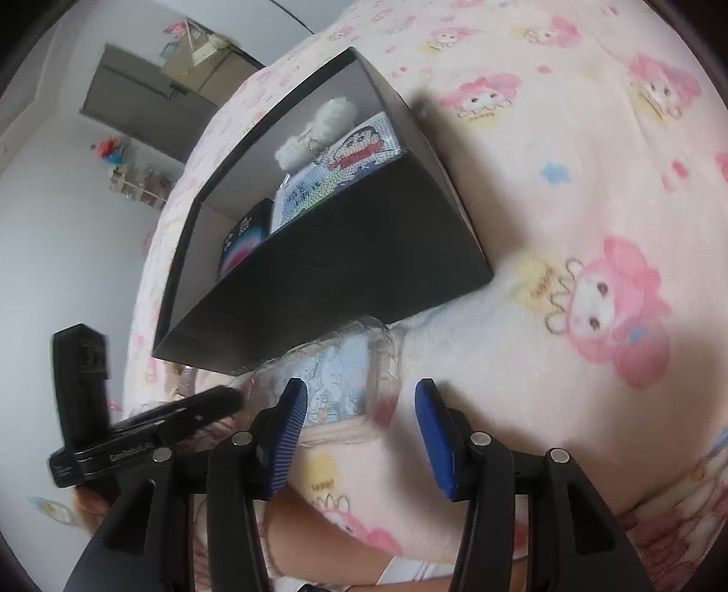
The distance between the lens and the point at [287, 256] is 4.6 inches.
The scene depth at the point at [590, 414] is 3.2 inches.
The estimated depth of the point at [310, 245] from the camera is 4.4 inches.
